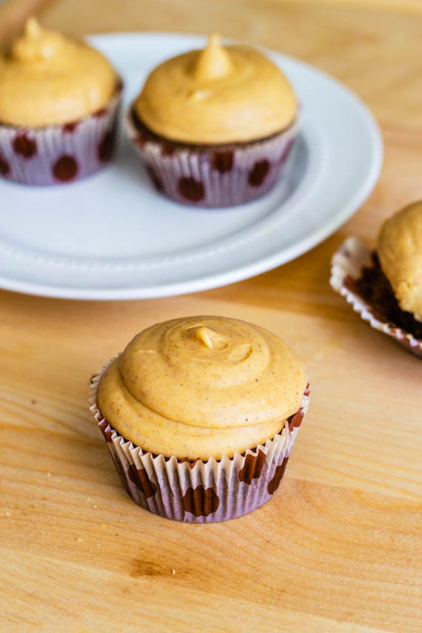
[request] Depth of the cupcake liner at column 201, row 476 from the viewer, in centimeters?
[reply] 39.0 cm
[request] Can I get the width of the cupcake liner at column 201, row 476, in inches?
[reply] 2.3 in
